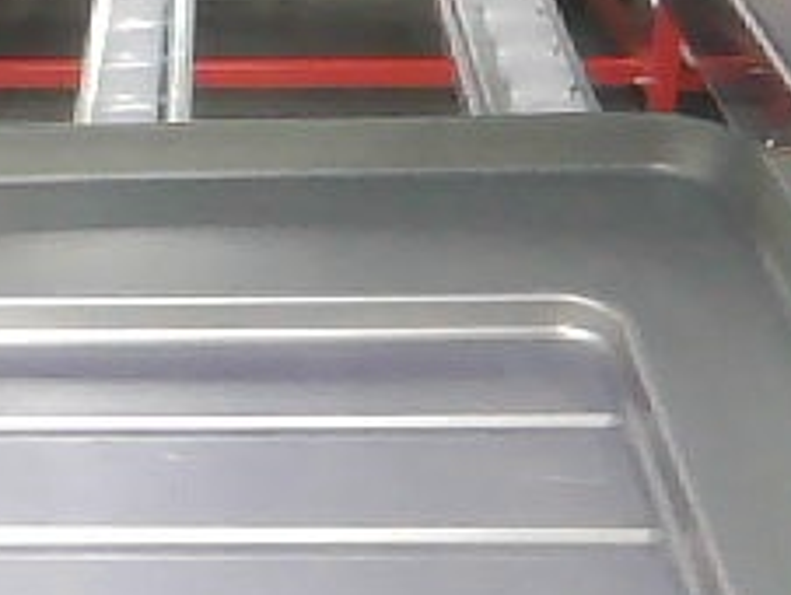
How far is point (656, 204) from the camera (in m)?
0.528
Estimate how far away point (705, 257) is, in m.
0.504
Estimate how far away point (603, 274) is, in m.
0.496
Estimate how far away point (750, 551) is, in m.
0.395
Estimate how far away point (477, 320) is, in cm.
46.4
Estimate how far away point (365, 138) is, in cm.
54.9
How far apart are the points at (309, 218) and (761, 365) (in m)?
0.143
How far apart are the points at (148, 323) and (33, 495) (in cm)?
7.7
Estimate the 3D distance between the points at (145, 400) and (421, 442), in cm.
7.2
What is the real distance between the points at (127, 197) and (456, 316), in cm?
12.8
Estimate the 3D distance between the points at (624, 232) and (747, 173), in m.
0.044
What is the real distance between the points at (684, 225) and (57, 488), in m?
0.223
